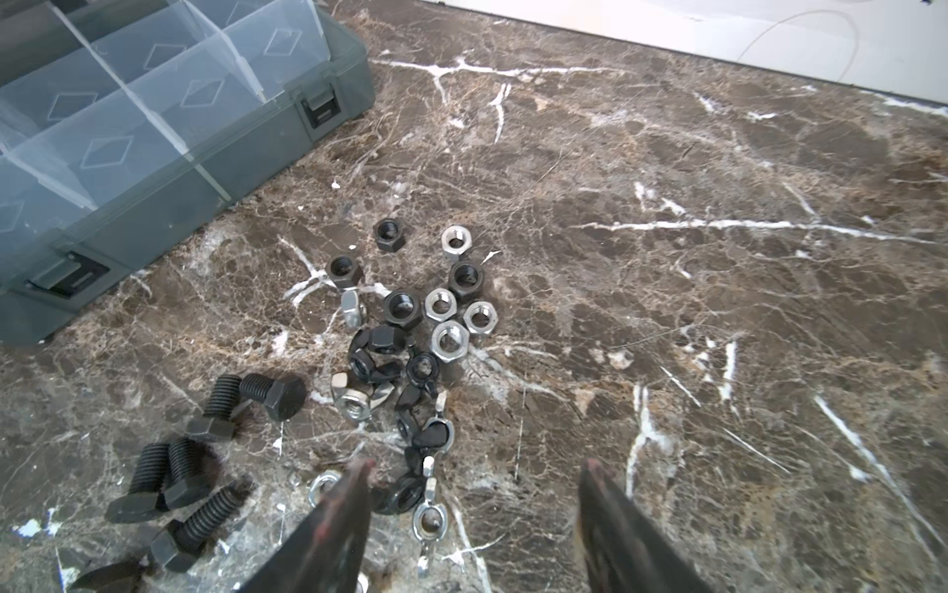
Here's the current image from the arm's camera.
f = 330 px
<question>As seen by the hand camera, should the hand move up or down to line up on the silver nut at pixel [455, 237]?</question>
<answer>up</answer>
<question>As seen by the hand camera, should the hand move up or down to line up on the black screw at pixel [189, 488]?</question>
<answer>down</answer>
<question>What is the remaining forward travel for the fingers to reach the silver nut at pixel [455, 237]?</question>
<answer>~6.9 in</answer>
<question>Side offset from my fingertips to the black screw at pixel [189, 488]?</question>
<answer>left 5.9 in</answer>
<question>Please tell me the depth of the black nut at pixel [465, 280] as seen from the camera.</question>
<answer>~9.3 in</answer>
<question>In which direction and by how much should the end effector translate sideways to align with the silver nut at pixel [455, 237]?</question>
<answer>left 0.6 in</answer>
